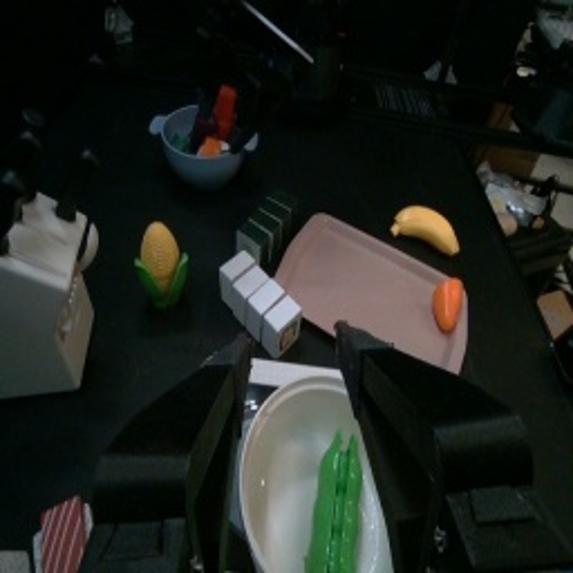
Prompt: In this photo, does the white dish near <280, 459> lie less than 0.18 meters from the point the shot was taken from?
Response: no

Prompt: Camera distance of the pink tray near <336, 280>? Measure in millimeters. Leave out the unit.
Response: 440

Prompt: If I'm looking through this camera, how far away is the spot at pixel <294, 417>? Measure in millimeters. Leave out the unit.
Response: 296

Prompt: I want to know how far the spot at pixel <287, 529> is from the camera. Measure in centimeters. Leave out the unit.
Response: 27.0

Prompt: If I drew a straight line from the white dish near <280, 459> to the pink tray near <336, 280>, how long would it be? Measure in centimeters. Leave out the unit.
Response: 19.9

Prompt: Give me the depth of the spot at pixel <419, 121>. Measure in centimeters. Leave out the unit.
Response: 69.8

